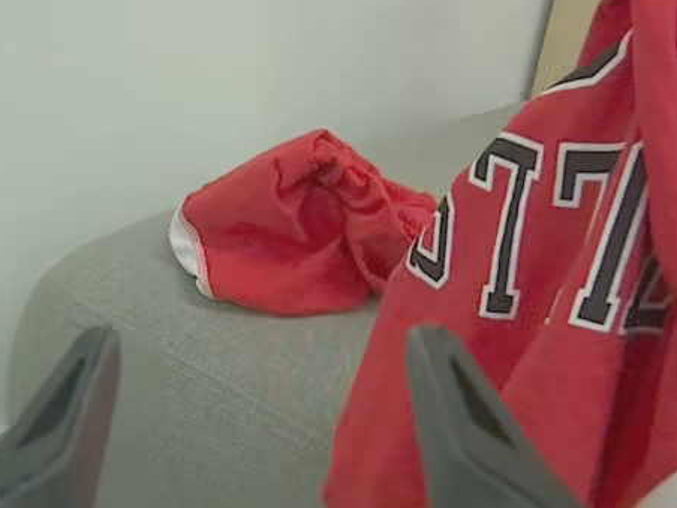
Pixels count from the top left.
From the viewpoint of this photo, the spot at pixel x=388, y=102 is 1.23 meters away.
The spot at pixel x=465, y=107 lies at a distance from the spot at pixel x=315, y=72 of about 0.52 meters.
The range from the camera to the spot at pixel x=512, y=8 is 1.50 meters.
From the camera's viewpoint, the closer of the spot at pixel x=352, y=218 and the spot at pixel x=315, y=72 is the spot at pixel x=352, y=218.
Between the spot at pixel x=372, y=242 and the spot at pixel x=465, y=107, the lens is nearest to the spot at pixel x=372, y=242.
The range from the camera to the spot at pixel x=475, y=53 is 1.43 meters.
